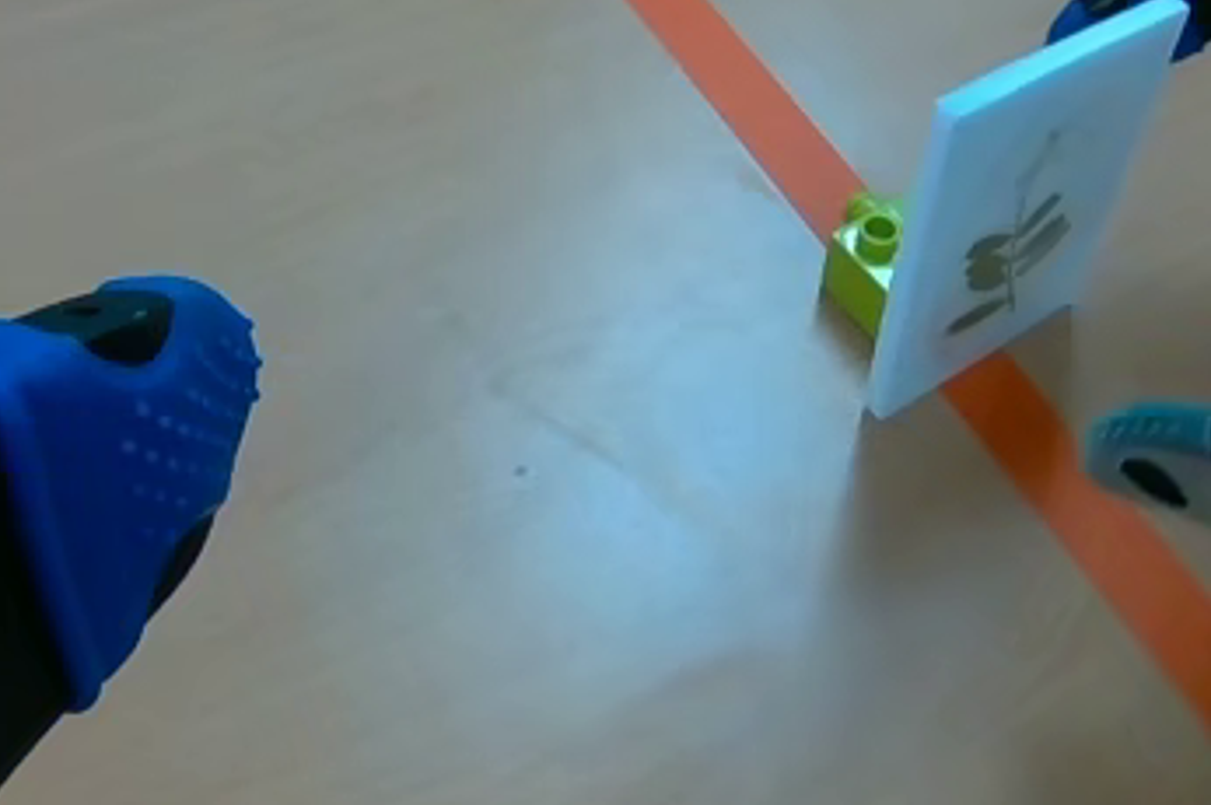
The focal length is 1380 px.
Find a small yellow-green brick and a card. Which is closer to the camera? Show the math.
Small yellow-green brick: pixel (862, 260), depth: about 30.3 cm
Card: pixel (1030, 208), depth: about 26.8 cm
Depths: 26.8 < 30.3
Answer: card
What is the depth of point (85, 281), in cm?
30.7
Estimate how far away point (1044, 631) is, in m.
0.275
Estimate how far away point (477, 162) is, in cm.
33.0
